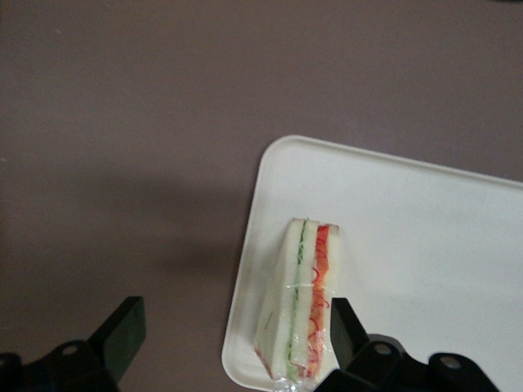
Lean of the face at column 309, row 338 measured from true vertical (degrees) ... 55
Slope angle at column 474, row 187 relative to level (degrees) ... 1
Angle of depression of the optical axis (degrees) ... 86
